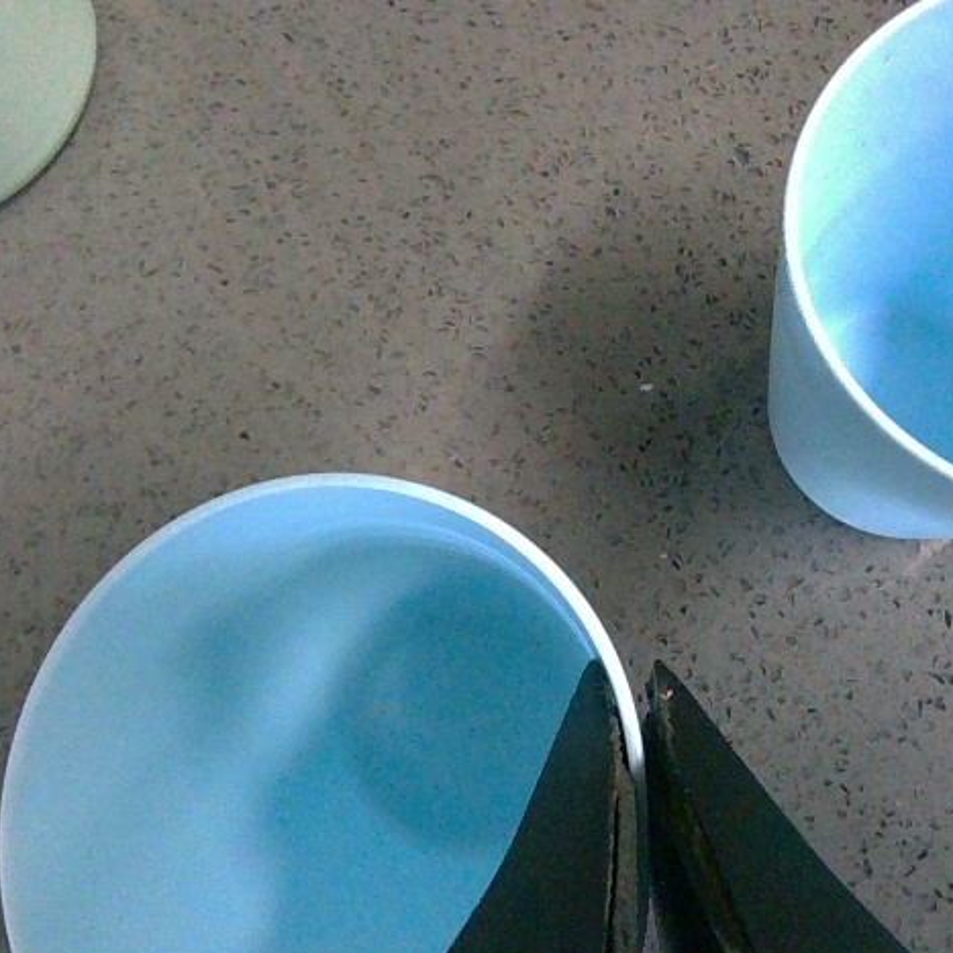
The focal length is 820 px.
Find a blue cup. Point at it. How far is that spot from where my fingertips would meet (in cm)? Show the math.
Where the fingertips would meet: at (607, 673), depth ≈ 10.2 cm
Blue cup: at (288, 725), depth ≈ 15.1 cm
Forward = object depth - fingertip depth = 15.1 - 10.2 = 4.9 cm
Right of the fingertips ≈ -5.5 cm
Down from the fingertips ≈ 2.0 cm
Straight-line distance = sqrt(forward^2 + right^2 + down^2) = sqrt(4.9^2 + (-5.5)^2 + 2.0^2) = 7.6 cm
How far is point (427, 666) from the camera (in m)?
0.173
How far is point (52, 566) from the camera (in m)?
0.203
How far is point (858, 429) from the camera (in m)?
0.104
